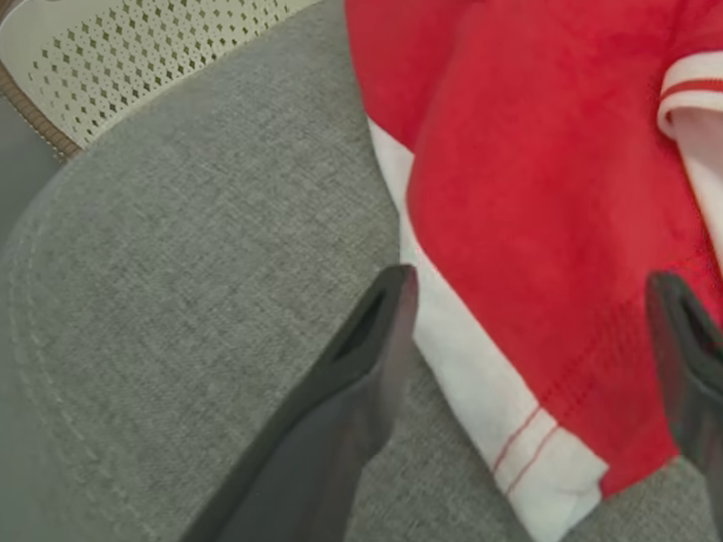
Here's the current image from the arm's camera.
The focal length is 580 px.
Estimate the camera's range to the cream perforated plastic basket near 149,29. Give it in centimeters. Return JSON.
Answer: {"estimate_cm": 51.7}
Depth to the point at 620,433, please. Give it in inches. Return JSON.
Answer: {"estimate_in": 4.7}
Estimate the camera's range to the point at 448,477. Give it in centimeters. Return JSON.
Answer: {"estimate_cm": 13.0}
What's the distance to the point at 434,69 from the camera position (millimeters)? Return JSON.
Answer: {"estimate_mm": 165}
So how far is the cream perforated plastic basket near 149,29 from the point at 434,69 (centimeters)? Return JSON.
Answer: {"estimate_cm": 42.3}
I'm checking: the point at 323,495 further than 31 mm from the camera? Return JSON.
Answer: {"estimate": true}
